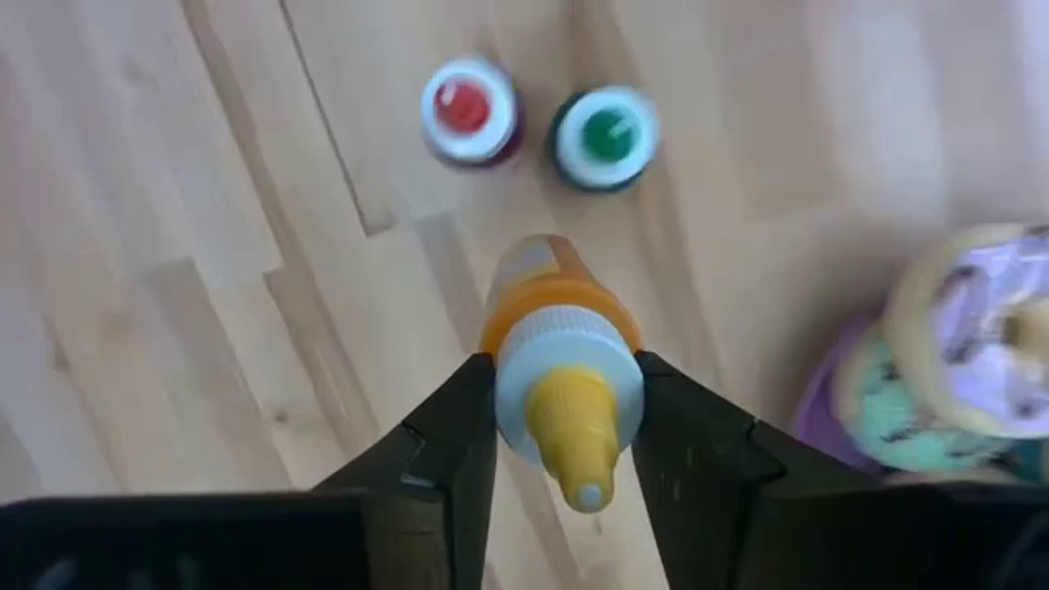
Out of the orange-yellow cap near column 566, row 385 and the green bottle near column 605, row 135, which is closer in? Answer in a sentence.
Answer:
Between the orange-yellow cap near column 566, row 385 and the green bottle near column 605, row 135, the one more in the foreground is the orange-yellow cap.
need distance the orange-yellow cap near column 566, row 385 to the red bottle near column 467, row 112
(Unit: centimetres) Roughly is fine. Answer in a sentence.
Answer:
Taking depth into account, the orange-yellow cap near column 566, row 385 and the red bottle near column 467, row 112 are 9 cm apart.
